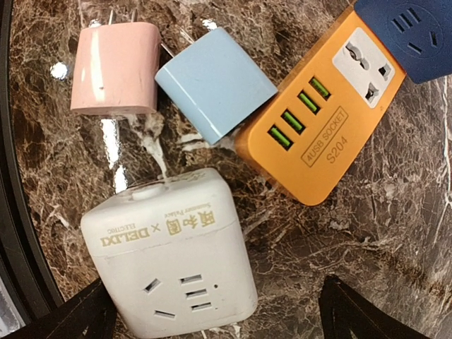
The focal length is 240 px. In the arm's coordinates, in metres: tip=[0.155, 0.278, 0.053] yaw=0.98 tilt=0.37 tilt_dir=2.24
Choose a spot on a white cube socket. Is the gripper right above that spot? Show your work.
White cube socket: at (165, 243)
Where the gripper would land: (220, 293)
Error right in the image ~ -0.019 m
Error up in the image ~ 0.030 m
Image right, in the arm's axes = (cos(yaw), sin(yaw)) = (cos(0.98), sin(0.98)) = (0.557, 0.830)
Image up, in the arm's axes = (-sin(yaw), cos(yaw)) = (-0.830, 0.557)
Move = error right * image right + error up * image up = -0.019 * (0.557, 0.830) + 0.030 * (-0.830, 0.557) = (-0.035, 0.001) m
New position = tip + move = (0.155, 0.278) + (-0.035, 0.001) = (0.120, 0.279) m
Length of the move = sqrt((-0.035)**2 + 0.001**2) = 0.035 m
Lined up (within 0.02 m)? 0.035 >= 0.02, so no
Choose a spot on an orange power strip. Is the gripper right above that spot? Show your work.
Orange power strip: at (306, 138)
Where the gripper would land: (220, 293)
Error right in the image ~ 0.039 m
Error up in the image ~ 0.065 m
Image right, in the arm's axes = (cos(yaw), sin(yaw)) = (cos(0.98), sin(0.98)) = (0.557, 0.830)
Image up, in the arm's axes = (-sin(yaw), cos(yaw)) = (-0.830, 0.557)
Move = error right * image right + error up * image up = 0.039 * (0.557, 0.830) + 0.065 * (-0.830, 0.557) = (-0.032, 0.069) m
New position = tip + move = (0.155, 0.278) + (-0.032, 0.069) = (0.123, 0.347) m
Length of the move = sqrt((-0.032)**2 + 0.069**2) = 0.076 m
Lined up (within 0.02 m)? 0.076 >= 0.02, so no
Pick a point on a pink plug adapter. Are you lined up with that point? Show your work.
Pink plug adapter: at (118, 54)
Where the gripper would land: (220, 293)
Error right in the image ~ -0.044 m
Error up in the image ~ 0.104 m
Image right, in the arm's axes = (cos(yaw), sin(yaw)) = (cos(0.98), sin(0.98)) = (0.557, 0.830)
Image up, in the arm's axes = (-sin(yaw), cos(yaw)) = (-0.830, 0.557)
Move = error right * image right + error up * image up = -0.044 * (0.557, 0.830) + 0.104 * (-0.830, 0.557) = (-0.111, 0.021) m
New position = tip + move = (0.155, 0.278) + (-0.111, 0.021) = (0.044, 0.299) m
Length of the move = sqrt((-0.111)**2 + 0.021**2) = 0.113 m
Lined up (within 0.02 m)? 0.113 >= 0.02, so no
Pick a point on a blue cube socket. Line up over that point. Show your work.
Blue cube socket: at (212, 80)
Where the gripper would land: (220, 293)
Error right in the image ~ -0.001 m
Error up in the image ~ 0.090 m
Image right, in the arm's axes = (cos(yaw), sin(yaw)) = (cos(0.98), sin(0.98)) = (0.557, 0.830)
Image up, in the arm's axes = (-sin(yaw), cos(yaw)) = (-0.830, 0.557)
Move = error right * image right + error up * image up = -0.001 * (0.557, 0.830) + 0.090 * (-0.830, 0.557) = (-0.075, 0.049) m
New position = tip + move = (0.155, 0.278) + (-0.075, 0.049) = (0.080, 0.327) m
Length of the move = sqrt((-0.075)**2 + 0.049**2) = 0.090 m
Already lined up (within 0.02 m)? 0.090 >= 0.02, so no
